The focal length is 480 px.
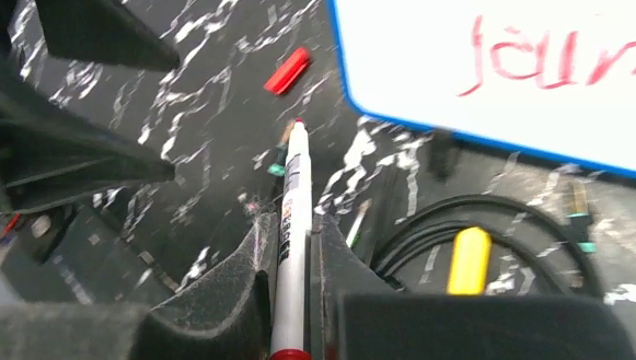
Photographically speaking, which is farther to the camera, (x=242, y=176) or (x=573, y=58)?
(x=242, y=176)

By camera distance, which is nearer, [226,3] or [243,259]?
[243,259]

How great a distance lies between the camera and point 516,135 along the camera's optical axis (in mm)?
274

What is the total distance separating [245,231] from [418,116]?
166 millimetres

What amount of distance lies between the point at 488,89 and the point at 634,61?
7.1cm

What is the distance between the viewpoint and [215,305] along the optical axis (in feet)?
0.252

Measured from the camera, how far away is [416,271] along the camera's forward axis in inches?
12.51

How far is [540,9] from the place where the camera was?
0.219 metres

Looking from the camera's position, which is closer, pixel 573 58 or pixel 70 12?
pixel 573 58

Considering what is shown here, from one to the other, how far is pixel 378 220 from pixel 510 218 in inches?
3.45

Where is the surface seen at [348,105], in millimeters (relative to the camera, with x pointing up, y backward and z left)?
(57, -361, -23)

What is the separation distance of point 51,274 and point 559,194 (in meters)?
0.455

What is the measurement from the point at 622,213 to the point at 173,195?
0.338 meters

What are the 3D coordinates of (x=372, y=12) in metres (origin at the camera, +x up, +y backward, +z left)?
(0.096, -0.269, -0.031)

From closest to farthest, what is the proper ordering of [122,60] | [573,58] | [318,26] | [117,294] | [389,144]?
[573,58], [122,60], [389,144], [318,26], [117,294]

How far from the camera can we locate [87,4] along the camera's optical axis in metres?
0.263

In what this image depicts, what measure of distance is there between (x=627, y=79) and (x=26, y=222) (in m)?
0.534

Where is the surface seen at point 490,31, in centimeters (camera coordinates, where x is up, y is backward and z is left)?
(7.6, -23.9, -8.8)

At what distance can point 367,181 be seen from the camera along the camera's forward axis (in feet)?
1.127

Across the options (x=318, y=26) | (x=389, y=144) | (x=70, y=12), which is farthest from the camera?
(x=318, y=26)

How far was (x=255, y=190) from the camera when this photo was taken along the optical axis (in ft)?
1.254

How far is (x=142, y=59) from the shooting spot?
0.993 feet

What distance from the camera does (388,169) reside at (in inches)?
13.34
